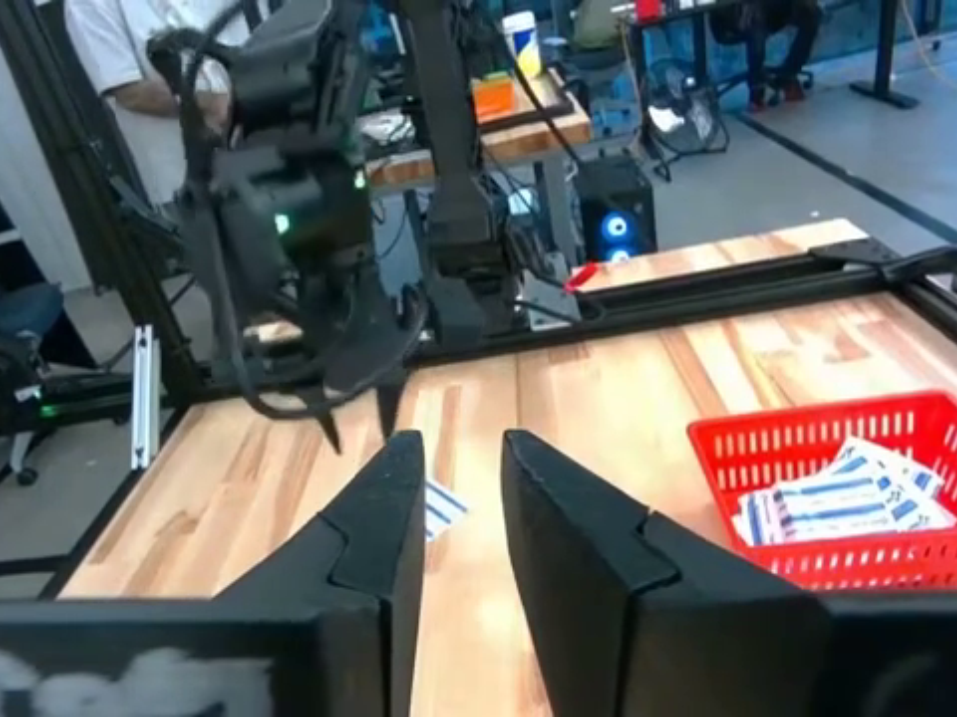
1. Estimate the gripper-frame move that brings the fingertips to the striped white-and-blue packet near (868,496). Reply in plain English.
It's 24.8cm to the right, 14.9cm down and 21.8cm forward in the gripper's frame.
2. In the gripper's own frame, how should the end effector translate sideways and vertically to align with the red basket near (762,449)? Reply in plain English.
The alignment correction needed for the red basket near (762,449) in gripper coordinates is 21.5cm to the right and 14.9cm down.
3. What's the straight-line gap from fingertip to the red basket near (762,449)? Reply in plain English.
That's about 38.0cm.
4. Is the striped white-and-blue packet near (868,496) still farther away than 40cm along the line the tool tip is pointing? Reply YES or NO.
NO.
